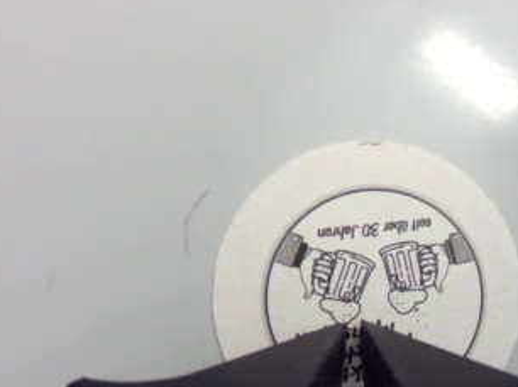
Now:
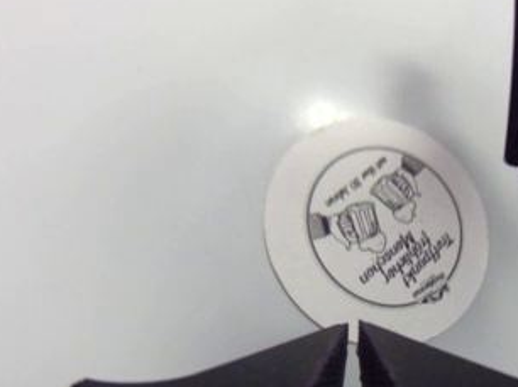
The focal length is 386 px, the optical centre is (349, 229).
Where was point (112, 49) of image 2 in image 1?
out of view
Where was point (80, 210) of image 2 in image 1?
out of view
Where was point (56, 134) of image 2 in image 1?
out of view
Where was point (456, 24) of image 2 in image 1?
out of view
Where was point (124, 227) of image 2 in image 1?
out of view
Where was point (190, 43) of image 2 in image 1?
out of view
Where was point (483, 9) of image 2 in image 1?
out of view
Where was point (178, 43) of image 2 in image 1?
out of view
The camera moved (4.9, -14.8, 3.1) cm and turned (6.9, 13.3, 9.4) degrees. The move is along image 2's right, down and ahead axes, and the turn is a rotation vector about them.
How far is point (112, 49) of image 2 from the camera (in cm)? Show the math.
In image 1: out of view, so can't triangulate
Depth ≈ 14.9 cm
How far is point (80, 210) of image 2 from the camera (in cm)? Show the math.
In image 1: out of view, so can't triangulate
Depth ≈ 12.8 cm
